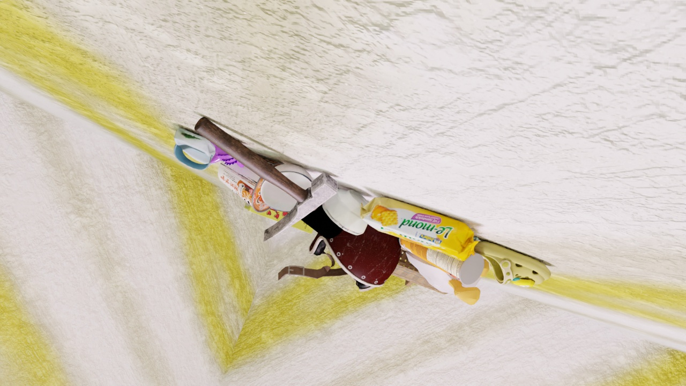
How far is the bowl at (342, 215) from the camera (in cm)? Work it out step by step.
Opposite edges: (330, 198), (364, 232)
Physical size parallel to the image plane ≈ 10.7 cm
Apparent size = √((364 - 330)² + (232 - 198)²) = 48 px
Focal length ≈ 490 px
Distance = focal length · physical size / apparent size = 490 · 10.7 / 48 = 109.2 cm
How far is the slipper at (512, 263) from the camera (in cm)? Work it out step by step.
Opposite edges: (475, 248), (550, 277)
Physical size parallel to the image plane ≈ 18.4 cm
Apparent size = √((550 - 475)² + (277 - 248)²) = 80 px
Distance = focal length · physical size / apparent size = 490 · 18.4 / 80 = 112.7 cm
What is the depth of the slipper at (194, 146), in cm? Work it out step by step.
Opposite edges: (174, 134), (215, 154)
Physical size parallel to the image plane ≈ 11.3 cm
Apparent size = √((215 - 174)² + (154 - 134)²) = 46 px
Distance = focal length · physical size / apparent size = 490 · 11.3 / 46 = 120.4 cm
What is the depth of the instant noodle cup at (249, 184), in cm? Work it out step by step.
Opposite edges: (220, 161), (273, 209)
Physical size parallel to the image plane ≈ 16.2 cm
Apparent size = √((273 - 220)² + (209 - 161)²) = 72 px
Distance = focal length · physical size / apparent size = 490 · 16.2 / 72 = 110.2 cm
